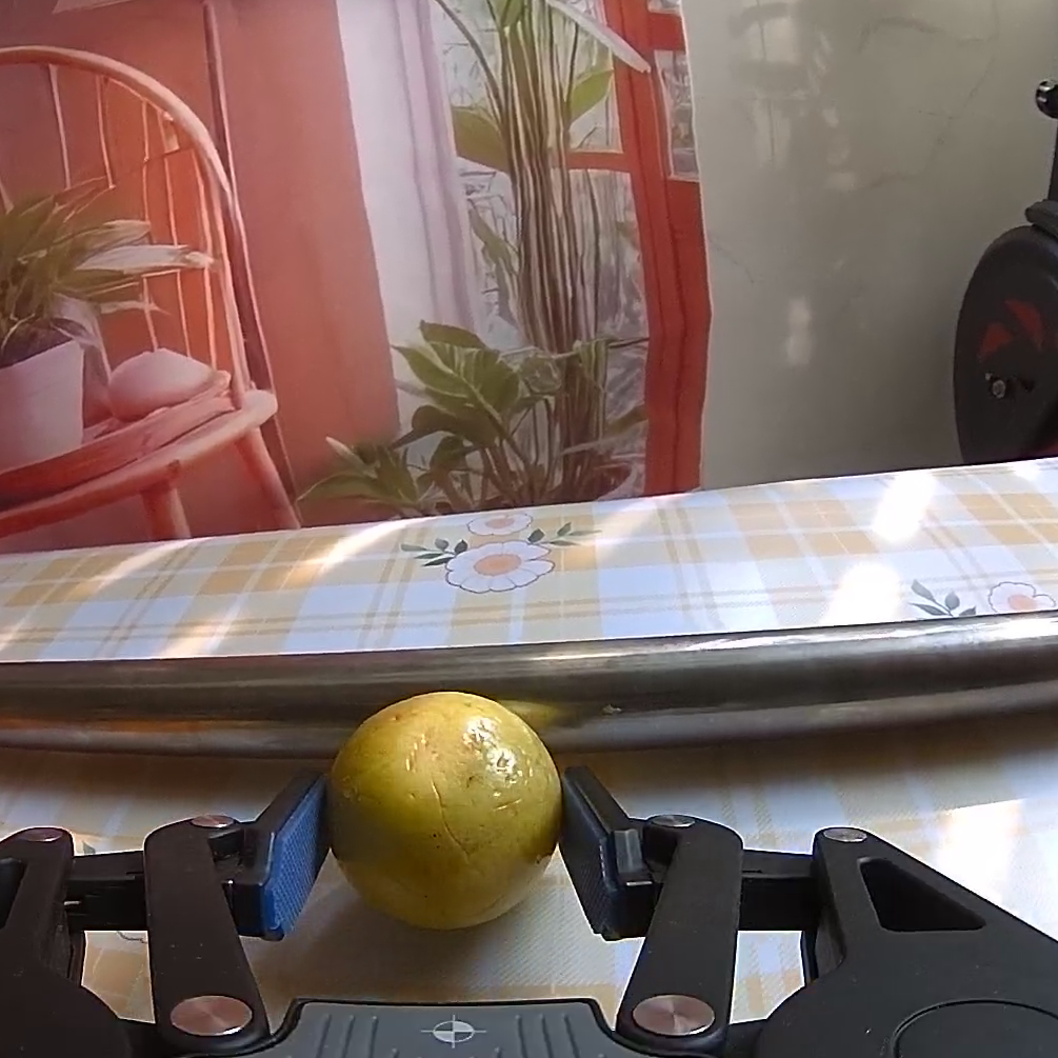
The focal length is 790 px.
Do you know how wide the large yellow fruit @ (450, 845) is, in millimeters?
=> roughly 40 mm
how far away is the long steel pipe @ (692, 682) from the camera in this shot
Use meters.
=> Somewhere near 0.178 m.
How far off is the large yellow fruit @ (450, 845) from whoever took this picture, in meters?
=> Around 0.121 m.
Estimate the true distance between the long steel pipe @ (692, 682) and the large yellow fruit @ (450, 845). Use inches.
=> Estimated: 3.3 in.
